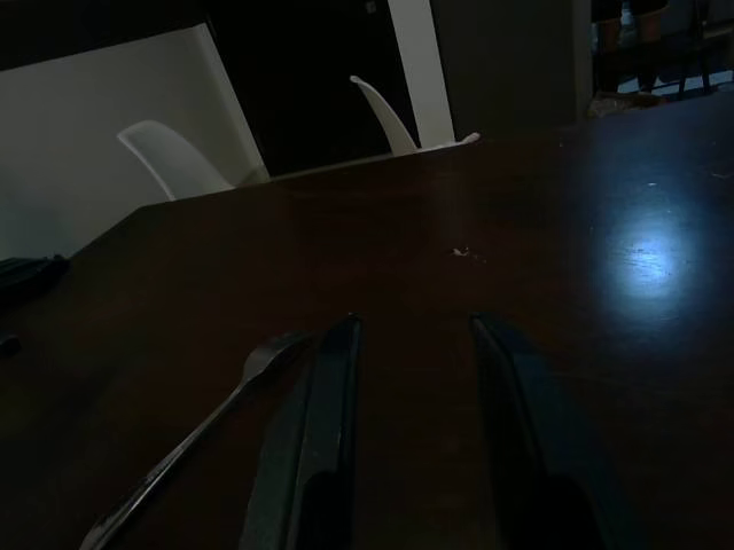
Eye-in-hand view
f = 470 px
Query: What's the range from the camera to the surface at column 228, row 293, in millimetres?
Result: 410 mm
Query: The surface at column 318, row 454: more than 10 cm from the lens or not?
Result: no
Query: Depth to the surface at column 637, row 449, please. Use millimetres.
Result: 187 mm
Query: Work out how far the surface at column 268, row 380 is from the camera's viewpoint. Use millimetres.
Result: 288 mm
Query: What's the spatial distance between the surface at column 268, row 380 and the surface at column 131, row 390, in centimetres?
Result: 11.4 cm
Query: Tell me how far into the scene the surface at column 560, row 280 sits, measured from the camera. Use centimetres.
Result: 29.2 cm
